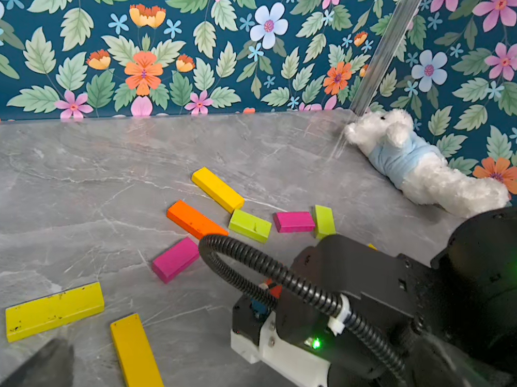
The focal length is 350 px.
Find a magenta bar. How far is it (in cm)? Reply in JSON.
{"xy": [290, 222], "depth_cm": 53.6}
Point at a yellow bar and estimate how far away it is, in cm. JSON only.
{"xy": [142, 379], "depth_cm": 32.7}
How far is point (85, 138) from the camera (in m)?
0.585
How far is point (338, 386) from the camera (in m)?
0.241
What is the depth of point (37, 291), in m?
0.379
